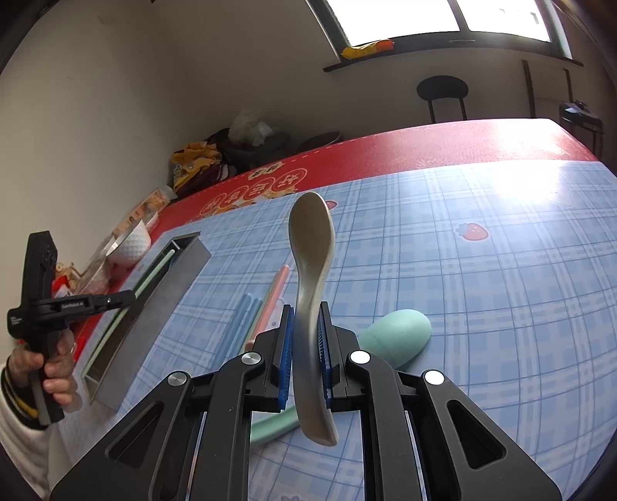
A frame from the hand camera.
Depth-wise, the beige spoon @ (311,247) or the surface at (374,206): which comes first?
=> the beige spoon @ (311,247)
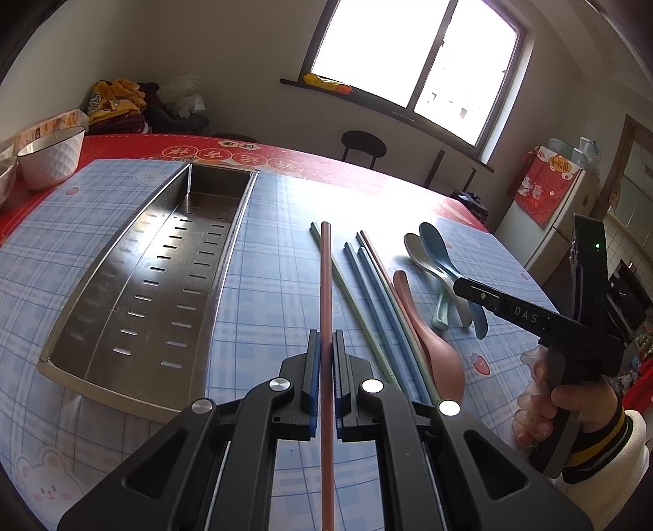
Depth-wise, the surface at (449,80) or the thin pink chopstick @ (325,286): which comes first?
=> the thin pink chopstick @ (325,286)
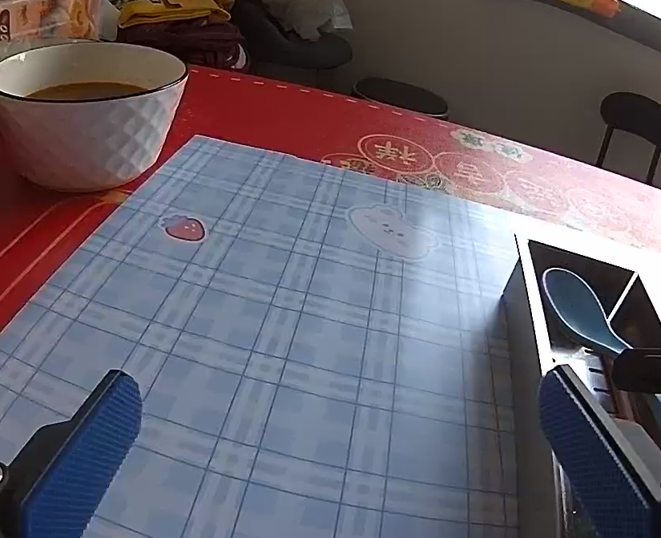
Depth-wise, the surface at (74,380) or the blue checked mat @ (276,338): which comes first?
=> the surface at (74,380)
